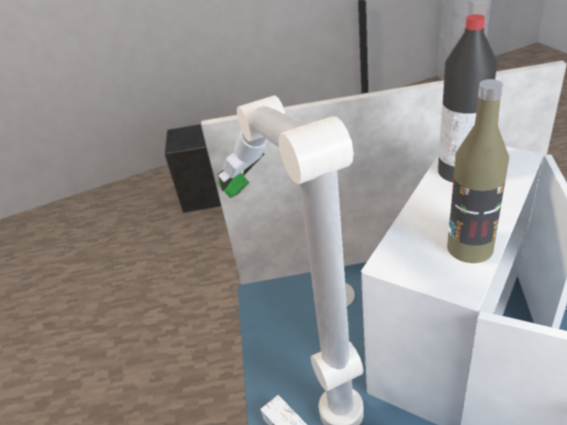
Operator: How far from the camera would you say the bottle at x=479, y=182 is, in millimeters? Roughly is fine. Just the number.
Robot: 759
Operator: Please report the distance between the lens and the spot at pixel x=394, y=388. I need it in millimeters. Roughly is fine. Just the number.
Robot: 1031
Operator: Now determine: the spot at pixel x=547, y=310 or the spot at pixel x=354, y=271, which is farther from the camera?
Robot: spot at pixel x=354, y=271
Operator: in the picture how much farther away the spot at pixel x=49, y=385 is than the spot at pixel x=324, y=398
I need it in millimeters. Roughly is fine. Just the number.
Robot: 1310
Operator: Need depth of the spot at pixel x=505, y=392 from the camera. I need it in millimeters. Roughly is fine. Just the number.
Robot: 855
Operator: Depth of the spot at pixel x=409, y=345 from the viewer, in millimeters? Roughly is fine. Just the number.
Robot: 923
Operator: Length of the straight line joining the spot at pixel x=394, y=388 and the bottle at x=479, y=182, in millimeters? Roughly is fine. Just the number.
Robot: 481
